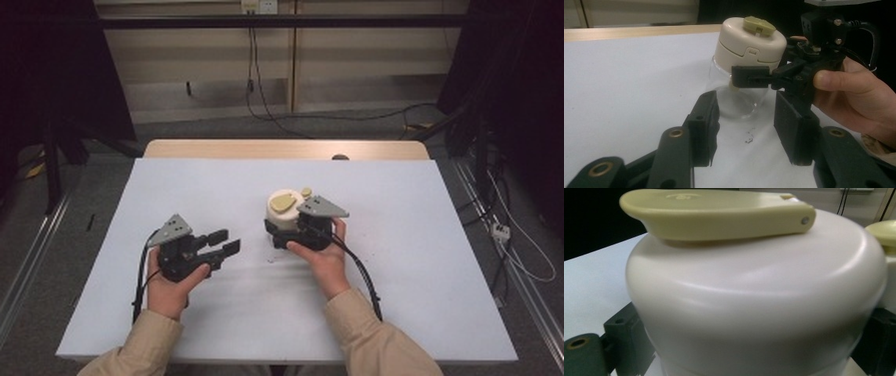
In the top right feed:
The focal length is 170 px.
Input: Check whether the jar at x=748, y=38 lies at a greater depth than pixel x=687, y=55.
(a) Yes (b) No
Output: (b) No
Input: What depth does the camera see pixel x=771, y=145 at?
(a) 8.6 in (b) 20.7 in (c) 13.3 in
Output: (a) 8.6 in
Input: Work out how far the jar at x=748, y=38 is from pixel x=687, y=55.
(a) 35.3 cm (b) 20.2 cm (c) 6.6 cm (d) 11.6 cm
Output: (b) 20.2 cm
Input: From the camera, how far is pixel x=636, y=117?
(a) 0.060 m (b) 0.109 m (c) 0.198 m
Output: (c) 0.198 m
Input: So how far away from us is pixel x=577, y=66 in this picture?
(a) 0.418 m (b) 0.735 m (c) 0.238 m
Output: (c) 0.238 m
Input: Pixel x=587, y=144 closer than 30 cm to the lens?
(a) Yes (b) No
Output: (a) Yes
